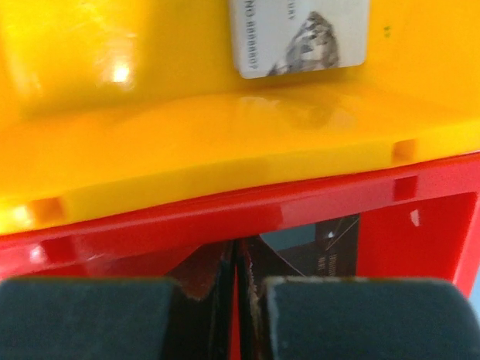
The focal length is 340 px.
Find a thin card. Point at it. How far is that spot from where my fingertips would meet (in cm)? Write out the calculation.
Where the fingertips would meet: pixel (235, 219), depth ≈ 14.9 cm
Thin card: pixel (298, 27), depth ≈ 13.2 cm
Ahead = object depth - fingertip depth = 13.2 - 14.9 = -1.7 cm
Right of the fingertips ≈ 2.5 cm
Down from the fingertips ≈ -7.8 cm
Straight-line distance = √(ahead² + right² + down²) = √((-1.7)² + 2.5² + (-7.8)²) = 8.4 cm
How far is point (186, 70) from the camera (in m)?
0.14
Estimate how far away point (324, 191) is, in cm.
8.6
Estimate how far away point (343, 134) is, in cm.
8.9
